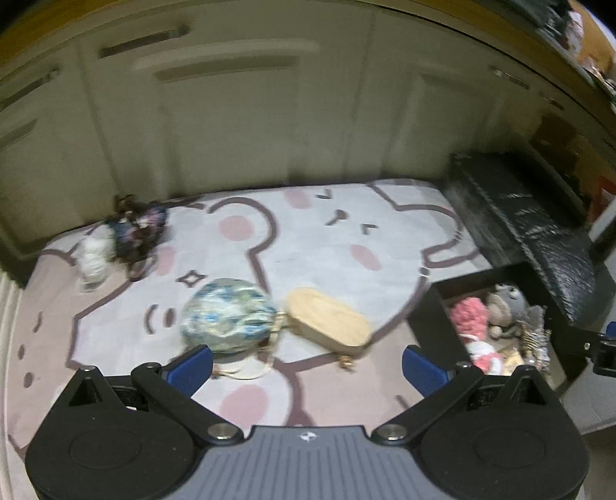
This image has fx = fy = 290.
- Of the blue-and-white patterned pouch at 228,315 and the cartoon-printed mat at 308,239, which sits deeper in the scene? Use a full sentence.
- Comparing the blue-and-white patterned pouch at 228,315 with the cartoon-printed mat at 308,239, the object at greater depth is the cartoon-printed mat.
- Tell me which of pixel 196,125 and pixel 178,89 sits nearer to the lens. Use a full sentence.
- Of pixel 196,125 and pixel 178,89, the lower depth value goes to pixel 178,89.
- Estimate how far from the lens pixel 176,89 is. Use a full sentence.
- The picture puts pixel 176,89 at a depth of 257 millimetres.
